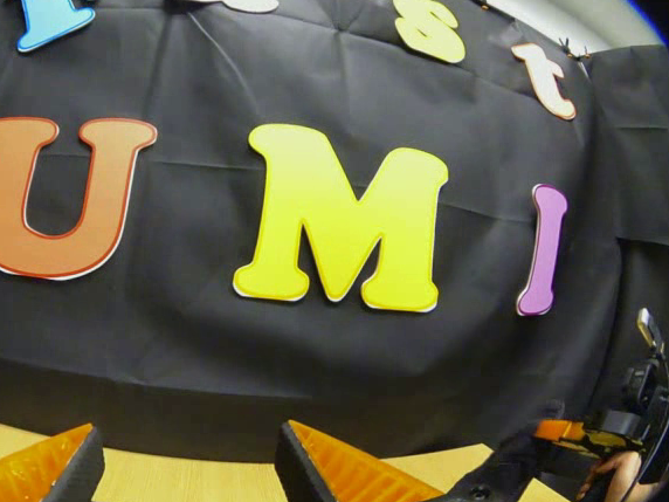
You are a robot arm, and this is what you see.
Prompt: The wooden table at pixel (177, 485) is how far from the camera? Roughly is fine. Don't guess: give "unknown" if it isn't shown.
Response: about 20in

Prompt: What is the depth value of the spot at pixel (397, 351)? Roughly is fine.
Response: about 26in

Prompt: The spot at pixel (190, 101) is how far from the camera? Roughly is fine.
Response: about 22in

